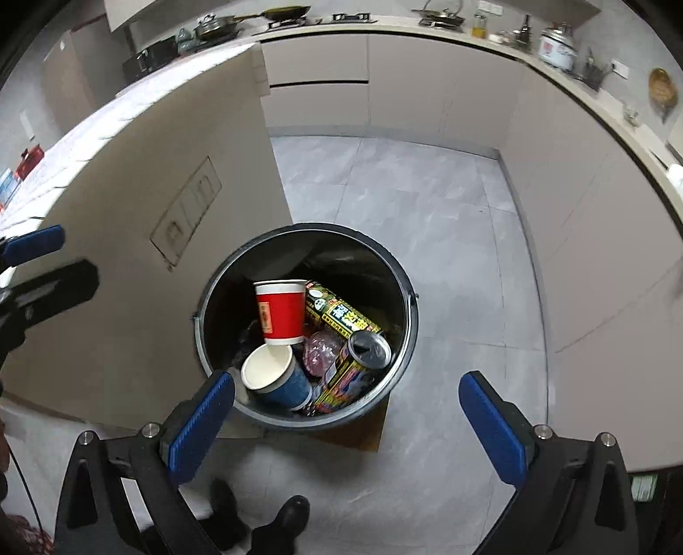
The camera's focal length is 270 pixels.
- Please report the distance between the lens and the surface at <537, 165>. [inches] Just the number.
= 37.2
- Order the surface at <418, 440> and the surface at <327, 415> by distance to the camera: which is closest?
= surface at <327, 415>
- Can you see whether the surface at <172, 131> or the surface at <410, 70> is farther from the camera?
= surface at <410, 70>
- What's the distance from my viewpoint to the surface at <231, 154> in inches? Just the number.
= 18.2
- i need the depth for the surface at <417, 171>
[inches] Just the number.
= 56.2
